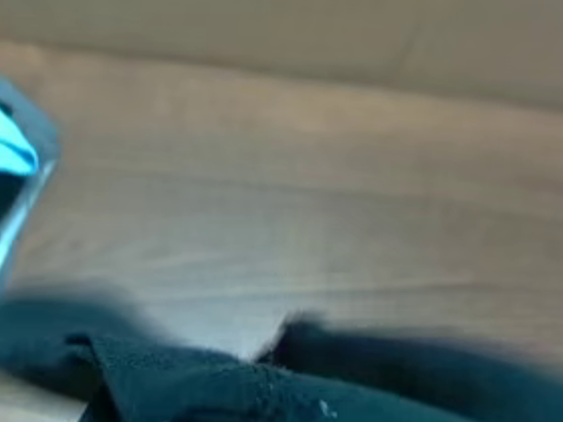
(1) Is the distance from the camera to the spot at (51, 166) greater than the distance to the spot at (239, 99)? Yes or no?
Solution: No
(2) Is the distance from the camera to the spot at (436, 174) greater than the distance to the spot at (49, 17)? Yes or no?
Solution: Yes
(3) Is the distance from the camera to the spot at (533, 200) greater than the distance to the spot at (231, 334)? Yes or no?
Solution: Yes
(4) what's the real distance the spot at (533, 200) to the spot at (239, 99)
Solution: approx 36.3 centimetres
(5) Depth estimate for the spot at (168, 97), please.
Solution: 75.0 centimetres.
